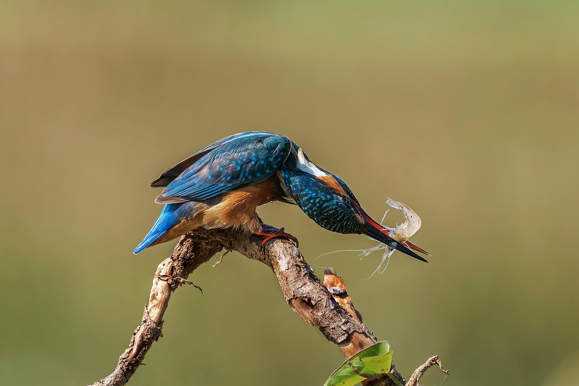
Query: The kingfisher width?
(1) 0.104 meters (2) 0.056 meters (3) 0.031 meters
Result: 2
